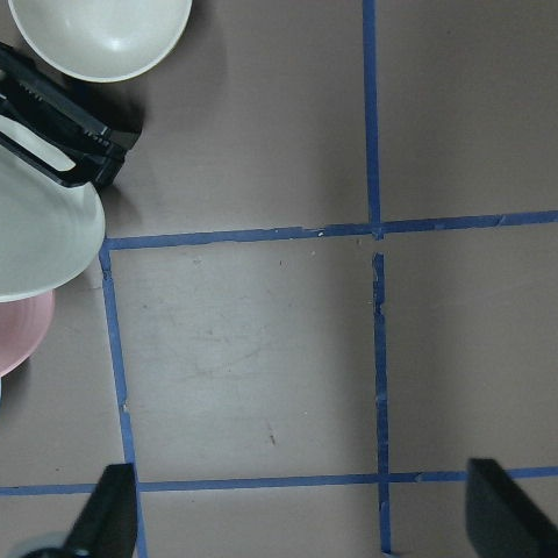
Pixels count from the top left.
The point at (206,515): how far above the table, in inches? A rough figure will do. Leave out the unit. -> 0
